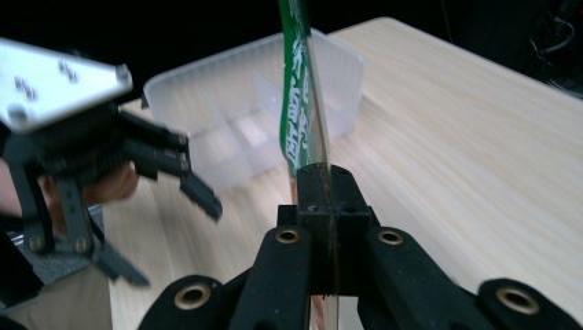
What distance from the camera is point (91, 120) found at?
0.197 m

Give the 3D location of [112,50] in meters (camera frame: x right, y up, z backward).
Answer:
(-0.513, 0.329, -0.849)

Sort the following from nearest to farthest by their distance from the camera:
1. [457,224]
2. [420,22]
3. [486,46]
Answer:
[457,224], [486,46], [420,22]

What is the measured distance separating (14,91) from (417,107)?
41.7cm

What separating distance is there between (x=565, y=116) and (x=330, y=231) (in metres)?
0.460

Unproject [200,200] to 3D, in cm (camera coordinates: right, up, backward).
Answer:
(-6.6, -2.5, -21.6)

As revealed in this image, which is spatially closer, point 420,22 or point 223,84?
point 223,84

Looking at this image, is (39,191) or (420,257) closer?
(420,257)

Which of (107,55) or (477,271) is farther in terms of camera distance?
(107,55)

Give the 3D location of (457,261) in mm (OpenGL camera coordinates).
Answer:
(147, -86, -264)

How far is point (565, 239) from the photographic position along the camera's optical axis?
267 mm

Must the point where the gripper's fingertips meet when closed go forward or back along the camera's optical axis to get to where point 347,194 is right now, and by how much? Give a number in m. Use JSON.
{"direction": "back", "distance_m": 0.027}

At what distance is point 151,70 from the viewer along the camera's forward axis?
933mm

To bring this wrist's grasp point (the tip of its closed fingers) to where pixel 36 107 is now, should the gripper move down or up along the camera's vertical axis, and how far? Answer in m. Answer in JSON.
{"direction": "up", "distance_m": 0.037}

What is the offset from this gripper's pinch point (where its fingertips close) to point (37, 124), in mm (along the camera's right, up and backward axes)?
(-143, 28, -45)

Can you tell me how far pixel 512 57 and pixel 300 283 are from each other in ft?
4.927

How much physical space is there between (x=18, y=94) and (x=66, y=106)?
0.021 metres

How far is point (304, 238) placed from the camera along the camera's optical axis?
69 millimetres

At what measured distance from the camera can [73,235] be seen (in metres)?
0.179

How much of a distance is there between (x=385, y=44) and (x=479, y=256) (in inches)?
16.59

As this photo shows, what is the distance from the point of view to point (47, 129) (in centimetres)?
17.6

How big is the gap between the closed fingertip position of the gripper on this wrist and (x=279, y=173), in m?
0.248

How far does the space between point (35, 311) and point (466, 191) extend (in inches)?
20.38

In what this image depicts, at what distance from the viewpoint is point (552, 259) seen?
0.257m

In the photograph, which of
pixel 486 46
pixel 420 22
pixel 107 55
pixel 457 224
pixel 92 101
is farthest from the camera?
pixel 420 22

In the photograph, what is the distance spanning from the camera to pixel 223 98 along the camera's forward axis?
415 millimetres

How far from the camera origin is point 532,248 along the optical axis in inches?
10.42
